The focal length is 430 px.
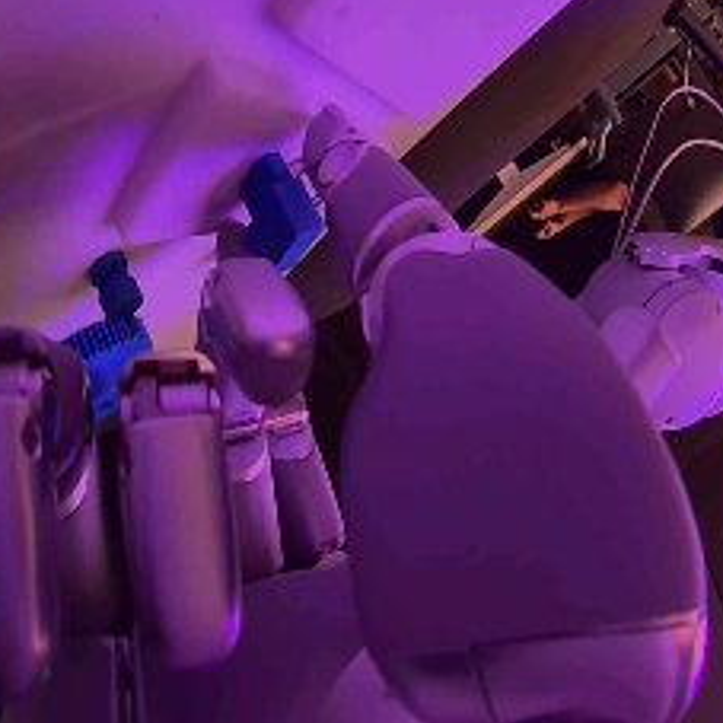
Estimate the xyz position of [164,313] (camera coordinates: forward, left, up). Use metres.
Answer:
(0.193, 0.095, 0.017)

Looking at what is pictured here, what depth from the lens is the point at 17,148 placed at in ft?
0.213

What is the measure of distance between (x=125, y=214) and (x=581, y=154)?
5.240 ft

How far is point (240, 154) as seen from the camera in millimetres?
115

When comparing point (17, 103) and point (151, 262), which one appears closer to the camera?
point (17, 103)

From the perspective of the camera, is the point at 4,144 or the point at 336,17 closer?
the point at 4,144

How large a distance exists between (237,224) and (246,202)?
0.014 meters

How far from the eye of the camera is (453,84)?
165 mm

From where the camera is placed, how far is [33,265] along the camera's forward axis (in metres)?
0.097

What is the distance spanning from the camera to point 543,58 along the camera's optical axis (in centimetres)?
24.5

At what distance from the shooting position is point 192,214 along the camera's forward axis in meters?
0.123

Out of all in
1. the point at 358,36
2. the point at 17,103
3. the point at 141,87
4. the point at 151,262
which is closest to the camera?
the point at 17,103

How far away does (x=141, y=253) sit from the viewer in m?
0.135

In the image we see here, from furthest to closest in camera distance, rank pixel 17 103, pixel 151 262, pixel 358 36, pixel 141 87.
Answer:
1. pixel 151 262
2. pixel 358 36
3. pixel 141 87
4. pixel 17 103

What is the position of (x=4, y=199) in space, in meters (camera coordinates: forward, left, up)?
(0.072, 0.079, 0.027)

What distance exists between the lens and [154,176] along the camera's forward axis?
0.321ft

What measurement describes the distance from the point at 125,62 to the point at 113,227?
0.172 feet

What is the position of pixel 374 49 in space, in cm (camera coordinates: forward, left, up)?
(10.8, -0.4, 7.0)

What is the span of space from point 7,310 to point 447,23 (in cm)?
15.5

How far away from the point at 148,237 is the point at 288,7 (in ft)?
0.217

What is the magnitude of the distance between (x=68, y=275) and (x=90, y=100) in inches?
2.35

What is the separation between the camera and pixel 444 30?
0.398ft
